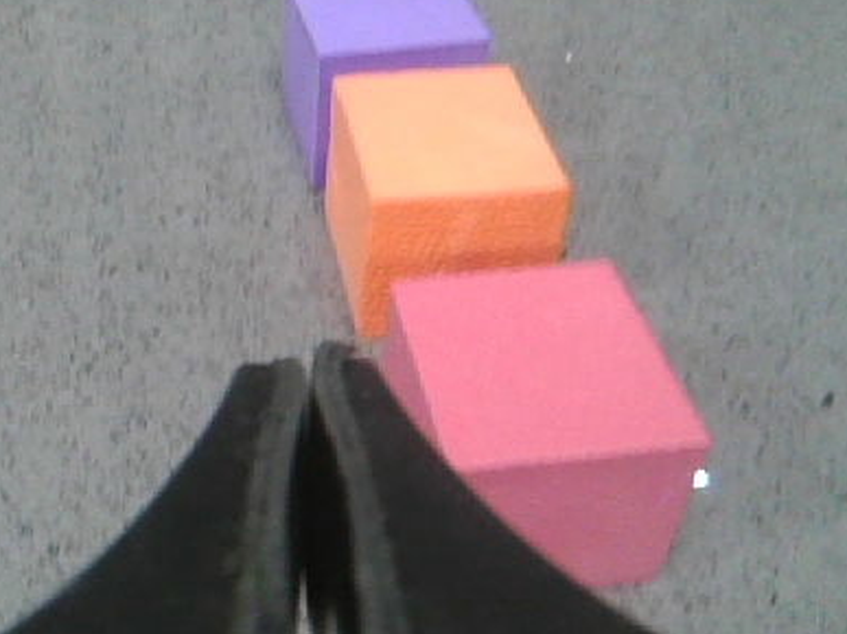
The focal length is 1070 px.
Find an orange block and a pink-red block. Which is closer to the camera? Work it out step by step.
Orange block: pixel (445, 175), depth ≈ 30.7 cm
Pink-red block: pixel (532, 372), depth ≈ 25.2 cm
Compare the depths: 25.2 < 30.7
Closer to the camera: pink-red block
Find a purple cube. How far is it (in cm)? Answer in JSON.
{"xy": [397, 14], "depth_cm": 37.7}
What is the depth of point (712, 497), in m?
0.29
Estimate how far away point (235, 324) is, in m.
0.34
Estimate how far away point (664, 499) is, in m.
0.25
